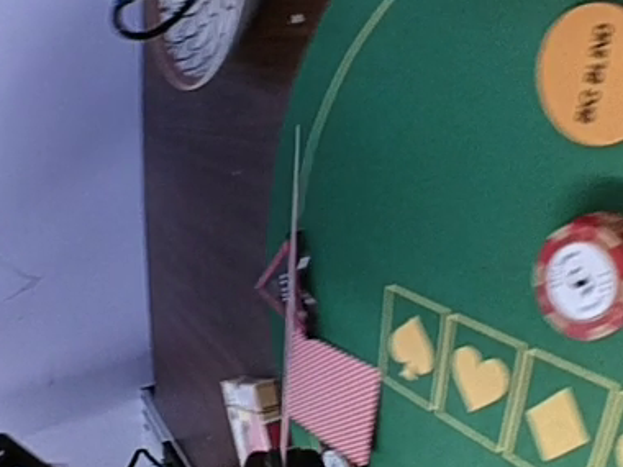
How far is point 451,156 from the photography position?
23.8cm

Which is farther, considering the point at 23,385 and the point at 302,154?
the point at 23,385

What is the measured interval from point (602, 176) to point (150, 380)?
0.78 meters

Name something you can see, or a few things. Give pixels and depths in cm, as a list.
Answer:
- orange button (599, 72): 16.7 cm

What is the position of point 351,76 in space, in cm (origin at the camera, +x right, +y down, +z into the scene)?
(2.2, -8.3, 28.8)

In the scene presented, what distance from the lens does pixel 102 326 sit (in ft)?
2.47

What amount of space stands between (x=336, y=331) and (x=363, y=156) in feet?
0.36

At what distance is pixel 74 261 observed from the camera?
2.307ft

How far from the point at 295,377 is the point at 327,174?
14.2cm

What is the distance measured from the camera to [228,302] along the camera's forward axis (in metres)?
0.48

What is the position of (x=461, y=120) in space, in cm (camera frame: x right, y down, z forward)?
(6.5, -4.7, 22.9)

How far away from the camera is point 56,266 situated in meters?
0.69

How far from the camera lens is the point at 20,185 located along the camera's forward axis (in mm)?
635

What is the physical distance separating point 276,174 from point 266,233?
5.0 centimetres

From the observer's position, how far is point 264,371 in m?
0.43

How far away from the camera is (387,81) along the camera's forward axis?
265 mm

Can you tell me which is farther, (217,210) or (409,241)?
(217,210)

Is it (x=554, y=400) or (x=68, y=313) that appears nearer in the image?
(x=554, y=400)
